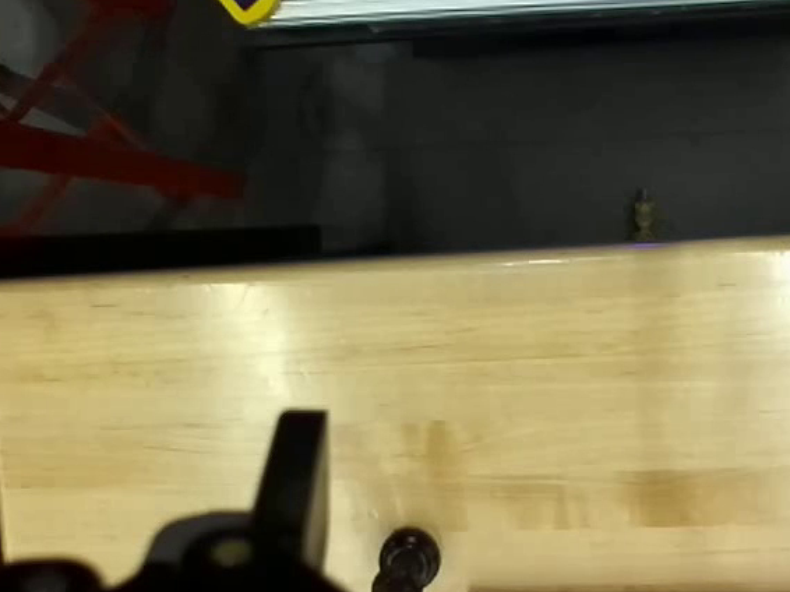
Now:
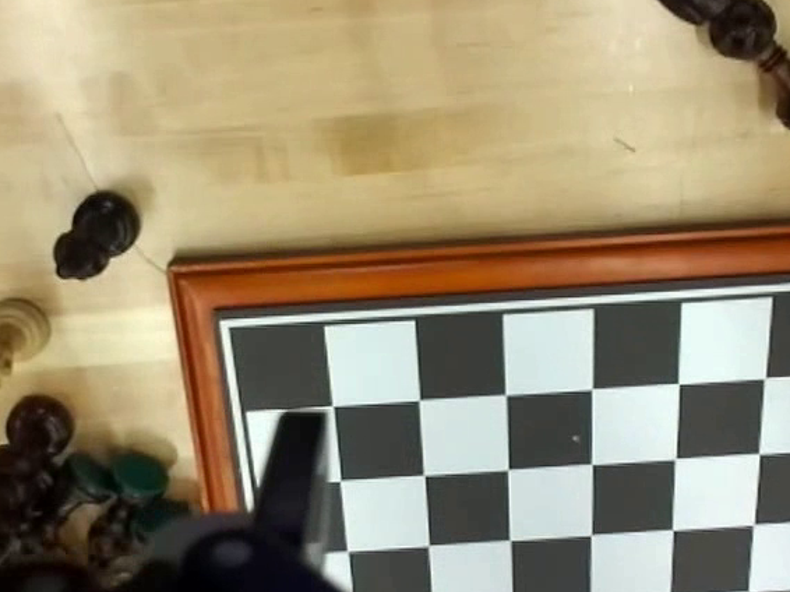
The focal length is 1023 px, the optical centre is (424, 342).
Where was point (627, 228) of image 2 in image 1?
out of view
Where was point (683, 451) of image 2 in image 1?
out of view
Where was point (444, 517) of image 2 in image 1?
out of view
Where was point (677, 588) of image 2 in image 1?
out of view
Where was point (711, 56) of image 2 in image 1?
out of view
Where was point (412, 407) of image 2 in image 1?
out of view
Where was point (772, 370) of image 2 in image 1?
out of view
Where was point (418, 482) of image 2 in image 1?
out of view
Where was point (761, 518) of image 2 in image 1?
out of view
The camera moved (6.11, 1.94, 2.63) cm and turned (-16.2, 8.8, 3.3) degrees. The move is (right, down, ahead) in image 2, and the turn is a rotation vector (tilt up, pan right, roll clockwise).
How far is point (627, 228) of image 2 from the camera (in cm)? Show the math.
Same point in image 1: out of view, so can't triangulate
Depth ≈ 46.1 cm
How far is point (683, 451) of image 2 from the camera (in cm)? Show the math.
Same point in image 1: out of view, so can't triangulate
Depth ≈ 48.6 cm
